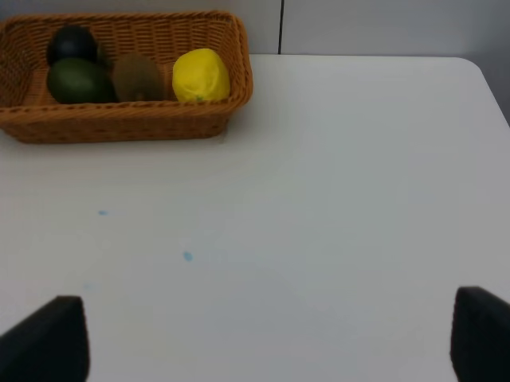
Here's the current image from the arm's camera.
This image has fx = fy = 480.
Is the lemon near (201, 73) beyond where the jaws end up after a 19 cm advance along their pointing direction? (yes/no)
Yes.
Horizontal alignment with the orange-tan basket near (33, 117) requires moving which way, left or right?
Left.
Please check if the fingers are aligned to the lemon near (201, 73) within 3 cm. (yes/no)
No.
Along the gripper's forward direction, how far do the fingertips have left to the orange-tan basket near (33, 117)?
Roughly 31.5 cm.
